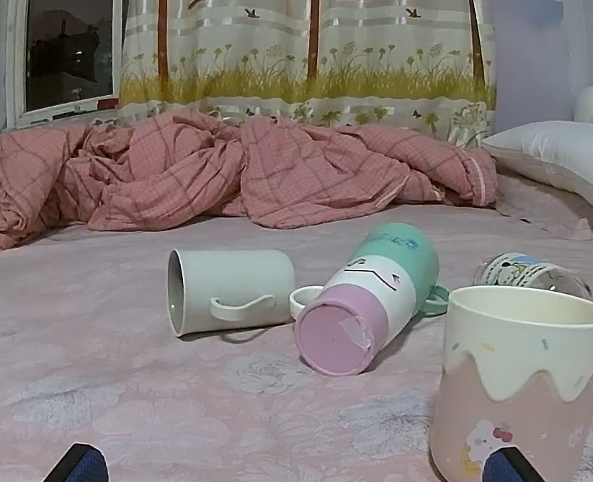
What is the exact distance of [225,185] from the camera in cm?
107.1

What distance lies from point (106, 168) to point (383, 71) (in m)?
0.854

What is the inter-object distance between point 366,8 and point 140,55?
0.715 meters

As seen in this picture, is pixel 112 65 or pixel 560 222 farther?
pixel 112 65

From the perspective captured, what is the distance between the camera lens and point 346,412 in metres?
0.265

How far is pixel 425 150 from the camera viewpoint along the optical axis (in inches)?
47.48

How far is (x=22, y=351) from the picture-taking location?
0.356 metres

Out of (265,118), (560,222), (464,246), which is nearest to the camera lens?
(464,246)

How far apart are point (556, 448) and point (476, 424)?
0.131 feet

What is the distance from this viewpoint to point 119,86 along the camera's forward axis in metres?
1.391

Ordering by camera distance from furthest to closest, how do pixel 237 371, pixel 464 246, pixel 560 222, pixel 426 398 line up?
pixel 560 222, pixel 464 246, pixel 237 371, pixel 426 398

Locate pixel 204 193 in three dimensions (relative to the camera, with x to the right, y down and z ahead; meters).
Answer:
(-0.214, -0.115, 1.028)

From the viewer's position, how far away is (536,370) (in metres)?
0.153

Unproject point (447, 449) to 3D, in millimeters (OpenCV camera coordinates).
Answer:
(73, 97, 184)

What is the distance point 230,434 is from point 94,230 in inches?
36.80

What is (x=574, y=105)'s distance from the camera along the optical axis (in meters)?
1.399

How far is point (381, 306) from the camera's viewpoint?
1.094 ft

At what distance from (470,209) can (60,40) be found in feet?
5.374

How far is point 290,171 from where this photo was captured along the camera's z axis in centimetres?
111.1

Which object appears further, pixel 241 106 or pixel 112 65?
pixel 112 65

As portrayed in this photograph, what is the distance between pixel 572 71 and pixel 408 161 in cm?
88.6

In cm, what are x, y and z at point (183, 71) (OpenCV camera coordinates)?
(-35.2, -55.1, 131.3)

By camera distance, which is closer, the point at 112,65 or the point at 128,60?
the point at 128,60
